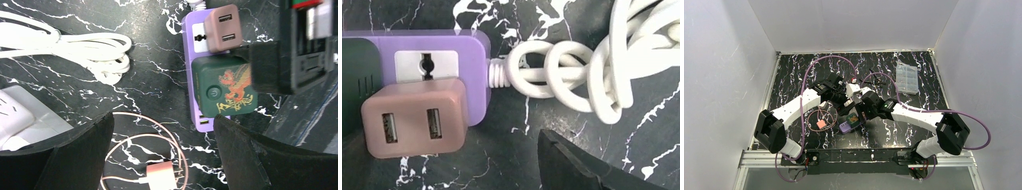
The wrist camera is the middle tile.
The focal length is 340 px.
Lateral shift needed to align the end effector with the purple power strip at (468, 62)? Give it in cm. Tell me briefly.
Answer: 0.7cm right or so.
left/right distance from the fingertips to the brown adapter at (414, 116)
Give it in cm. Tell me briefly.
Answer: 1.5cm left or so.
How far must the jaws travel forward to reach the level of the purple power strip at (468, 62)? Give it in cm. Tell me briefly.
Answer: Around 3.8cm to go.
